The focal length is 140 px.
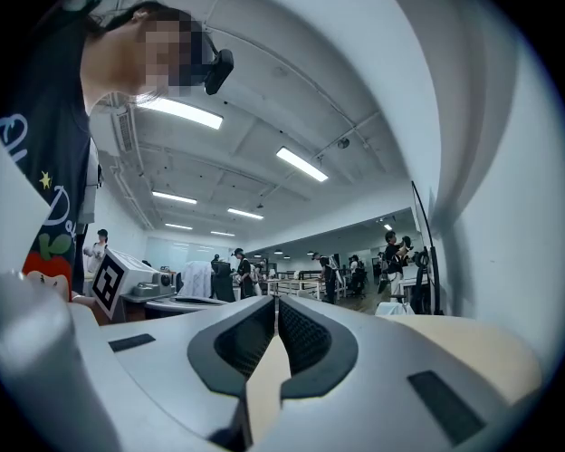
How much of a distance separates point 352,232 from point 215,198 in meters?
5.501

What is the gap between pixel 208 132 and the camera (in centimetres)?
206.2

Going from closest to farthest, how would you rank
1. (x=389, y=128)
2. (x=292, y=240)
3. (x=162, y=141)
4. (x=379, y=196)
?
(x=389, y=128) < (x=162, y=141) < (x=379, y=196) < (x=292, y=240)

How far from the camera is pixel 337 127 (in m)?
1.944

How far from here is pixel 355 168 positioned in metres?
2.858

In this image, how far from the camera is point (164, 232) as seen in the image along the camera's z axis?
14.708 feet

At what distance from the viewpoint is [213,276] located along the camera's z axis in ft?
4.553

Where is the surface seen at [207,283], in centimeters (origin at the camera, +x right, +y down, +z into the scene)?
(-83.0, 64.9, 133.9)

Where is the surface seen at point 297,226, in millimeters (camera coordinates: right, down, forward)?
(527, 1, 4809)

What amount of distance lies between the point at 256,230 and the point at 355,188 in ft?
13.163

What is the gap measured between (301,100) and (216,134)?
5.267 ft

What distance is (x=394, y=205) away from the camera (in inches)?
98.65

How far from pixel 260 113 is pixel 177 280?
2.570 m

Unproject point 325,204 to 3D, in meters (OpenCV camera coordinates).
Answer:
(1.300, -0.655, 4.020)

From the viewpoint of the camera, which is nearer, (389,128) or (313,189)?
(389,128)

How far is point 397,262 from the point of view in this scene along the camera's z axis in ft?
6.721

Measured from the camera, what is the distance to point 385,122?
5.147ft

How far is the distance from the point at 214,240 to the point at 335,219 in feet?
14.934

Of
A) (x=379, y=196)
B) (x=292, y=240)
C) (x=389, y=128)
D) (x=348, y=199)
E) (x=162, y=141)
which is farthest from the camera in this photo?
(x=292, y=240)

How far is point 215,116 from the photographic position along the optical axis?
133.8cm

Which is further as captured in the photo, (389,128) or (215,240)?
(215,240)

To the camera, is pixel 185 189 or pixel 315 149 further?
pixel 185 189

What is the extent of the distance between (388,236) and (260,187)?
3543 mm
